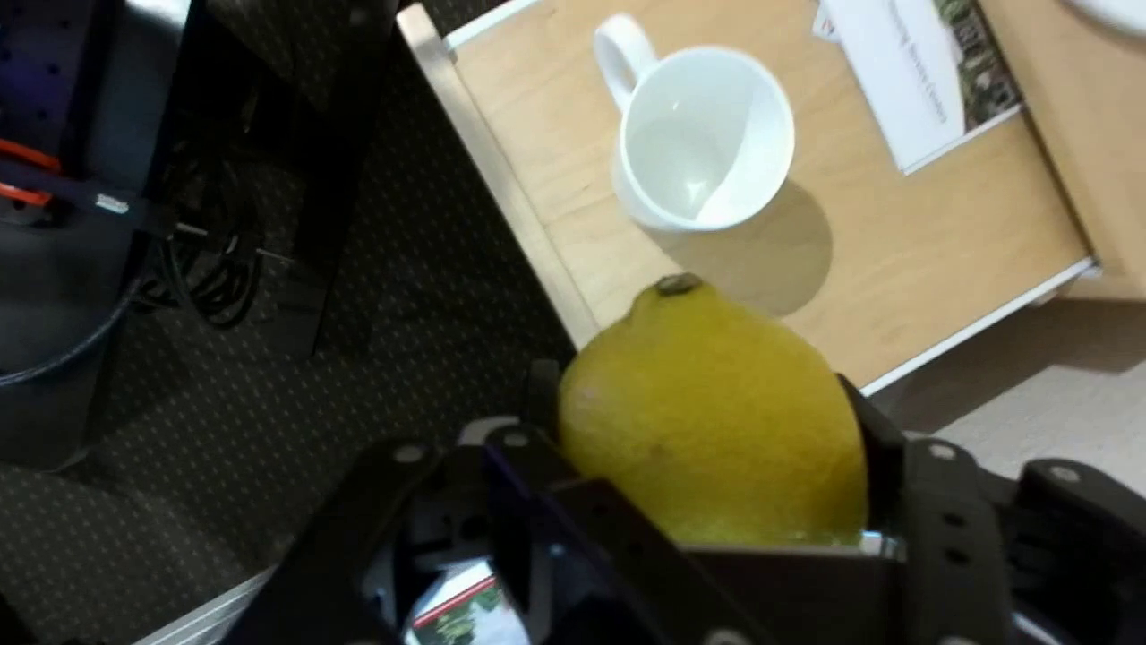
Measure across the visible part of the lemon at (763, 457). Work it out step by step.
True size ≈ 6.5 cm
Opposite edges: (596, 335), (860, 529)
Apparent size = sqrt((860 - 596)^2 + (529 - 335)^2) = 328 px
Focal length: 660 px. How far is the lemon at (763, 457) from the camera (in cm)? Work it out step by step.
Distance from the camera = focal length * true size / apparent size = 660 * 6.5 / 328 = 13.1 cm
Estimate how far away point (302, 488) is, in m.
1.156
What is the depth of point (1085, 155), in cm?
42.6
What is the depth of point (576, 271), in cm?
44.1
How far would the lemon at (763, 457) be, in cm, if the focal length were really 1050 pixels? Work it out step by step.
Distance from the camera = focal length * true size / apparent size = 1050 * 6.5 / 328 = 20.8 cm
